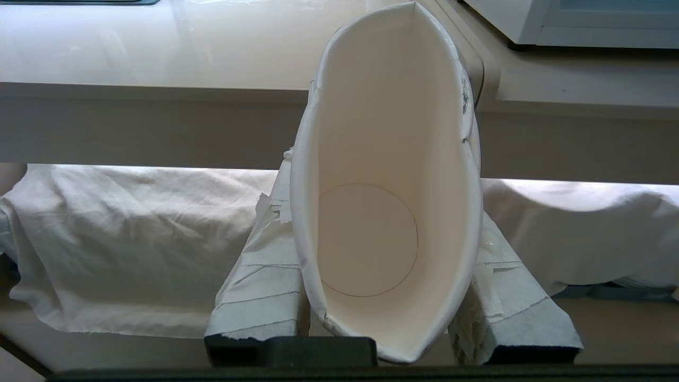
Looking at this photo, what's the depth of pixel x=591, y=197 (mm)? 603mm, roughly.
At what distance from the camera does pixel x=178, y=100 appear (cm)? Around 33.7cm.
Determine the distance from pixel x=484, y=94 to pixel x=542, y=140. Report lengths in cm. It comes to 9.8cm.
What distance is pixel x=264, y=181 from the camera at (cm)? I'd estimate 66.6cm.
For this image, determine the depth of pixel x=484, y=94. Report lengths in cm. Somewhere near 32.3cm.
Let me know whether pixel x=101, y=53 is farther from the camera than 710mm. no
